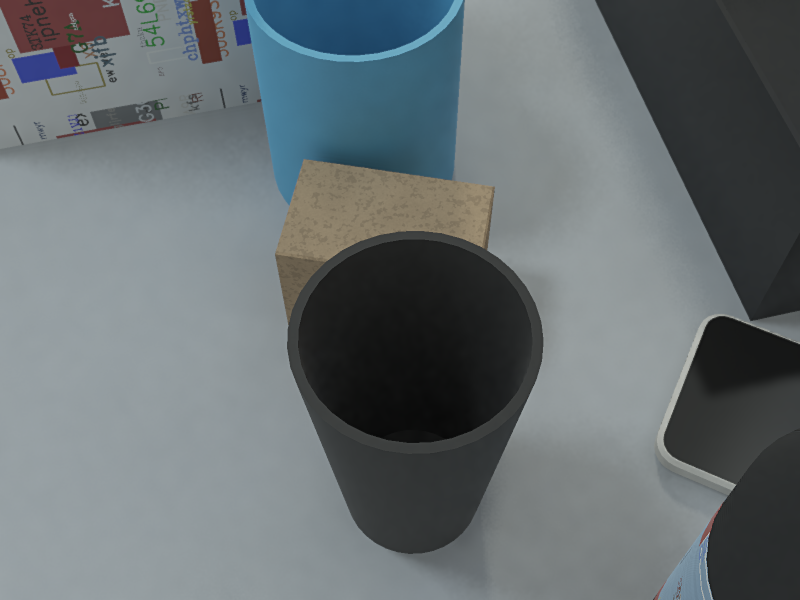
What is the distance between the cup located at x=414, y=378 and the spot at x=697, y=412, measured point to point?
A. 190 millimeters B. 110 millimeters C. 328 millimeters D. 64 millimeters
B
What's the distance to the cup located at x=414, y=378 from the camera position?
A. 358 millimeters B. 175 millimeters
A
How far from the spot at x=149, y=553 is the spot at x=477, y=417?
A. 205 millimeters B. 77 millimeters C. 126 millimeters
C
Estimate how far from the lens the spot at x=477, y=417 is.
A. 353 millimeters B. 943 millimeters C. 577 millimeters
A
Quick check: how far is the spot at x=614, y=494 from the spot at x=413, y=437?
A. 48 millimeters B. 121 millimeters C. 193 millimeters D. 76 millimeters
D
